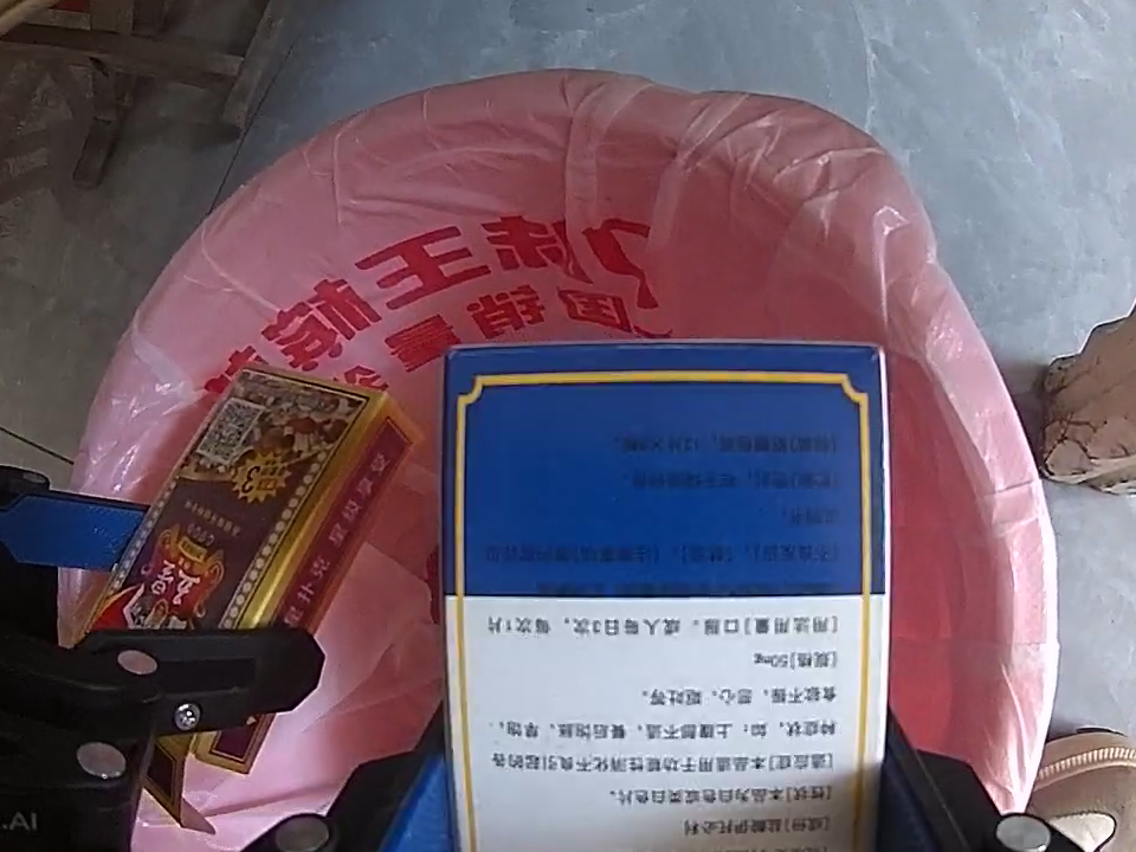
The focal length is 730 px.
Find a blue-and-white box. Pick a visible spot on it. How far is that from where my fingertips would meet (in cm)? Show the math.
Where the fingertips would meet: pixel (667, 711), depth ≈ 12.9 cm
Blue-and-white box: pixel (664, 636), depth ≈ 9.4 cm
Forward = object depth - fingertip depth = 9.4 - 12.9 = -3.5 cm
Right of the fingertips ≈ -0.1 cm
Down from the fingertips ≈ -2.0 cm
Distance = √(forward² + right² + down²) = √((-3.5)² + (-0.1)² + (-2.0)²) = 4.0 cm
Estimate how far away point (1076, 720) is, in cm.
36.5
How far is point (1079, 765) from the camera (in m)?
0.320
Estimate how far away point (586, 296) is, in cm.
23.1
